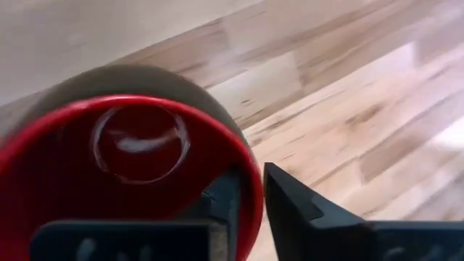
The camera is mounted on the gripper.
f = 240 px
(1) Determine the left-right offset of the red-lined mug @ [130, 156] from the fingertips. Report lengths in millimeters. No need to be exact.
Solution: Left: 84 mm
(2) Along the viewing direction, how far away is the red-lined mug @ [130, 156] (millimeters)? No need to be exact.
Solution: About 167 mm
